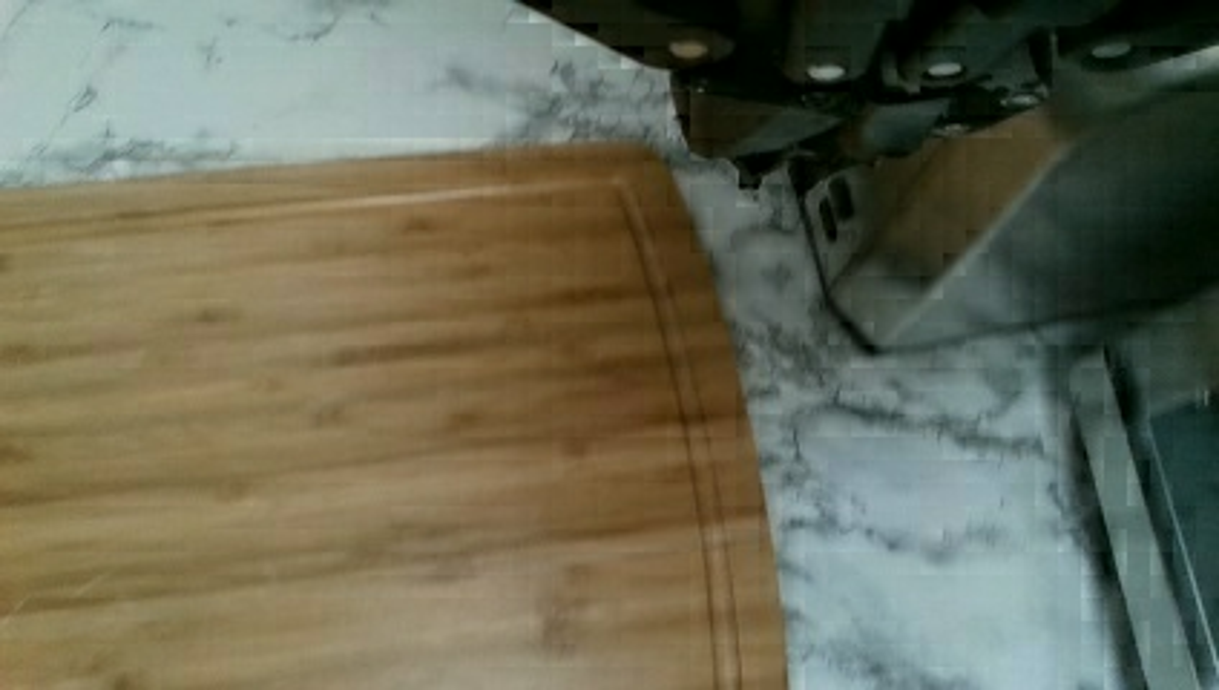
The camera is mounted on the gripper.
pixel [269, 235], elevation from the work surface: 20 millimetres
